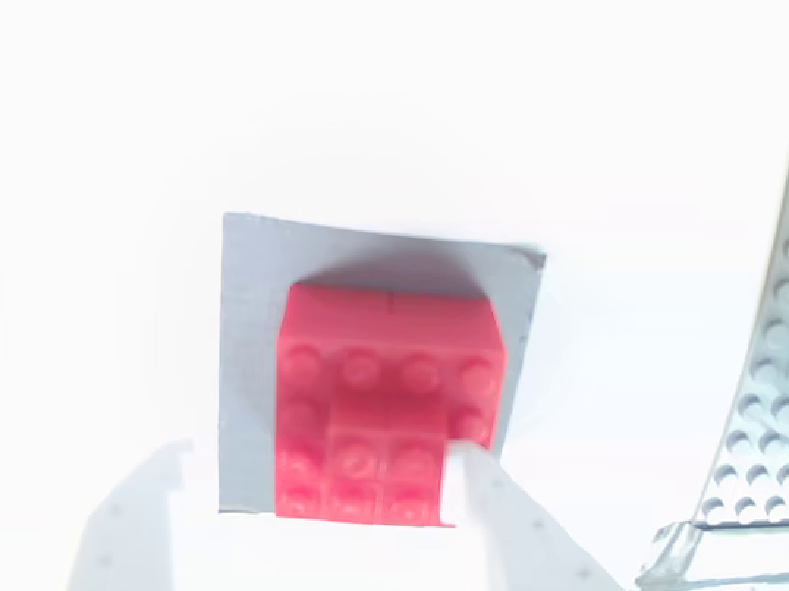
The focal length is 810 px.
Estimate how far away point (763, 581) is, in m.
0.155
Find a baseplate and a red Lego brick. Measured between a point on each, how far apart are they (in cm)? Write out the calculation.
Baseplate: pixel (269, 254), depth ≈ 12.6 cm
Red Lego brick: pixel (386, 374), depth ≈ 11.0 cm
Offset across the image ≈ 2.5 cm
Depth offset = 12.6 - 11.0 = 1.6 cm
Total distance = √(offset across the image² + depth offset²) = √(2.5² + 1.6²) = 3.0 cm
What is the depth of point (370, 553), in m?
0.151
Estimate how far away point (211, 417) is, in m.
0.138
